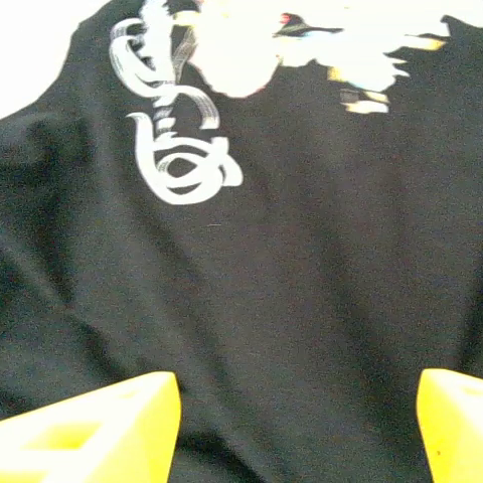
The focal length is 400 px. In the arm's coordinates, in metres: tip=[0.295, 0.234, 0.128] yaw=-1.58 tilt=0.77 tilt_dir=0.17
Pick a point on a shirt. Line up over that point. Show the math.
Shirt: at (316, 273)
Where the gripper would land: (330, 378)
Error right in the picture ≈ -0.004 m
Error up in the picture ≈ 0.047 m
Picture right, in the arm's axes = (cos(yaw), sin(yaw)) = (cos(-1.58), sin(-1.58)) = (-0.009, -1.000)
Picture up, in the arm's axes = (-sin(yaw), cos(yaw)) = (1.000, -0.009)
Move = error right × picture right + error up × picture up = -0.004 × (-0.009, -1.000) + 0.047 × (1.000, -0.009) = (0.047, 0.004) m
Goal = tip + move = (0.295, 0.234) + (0.047, 0.004) = (0.342, 0.238) m
Distance to move = √(0.047² + 0.004²) = 0.047 m
Lined up already (within 0.02 m)? 0.047 ≥ 0.02, so no
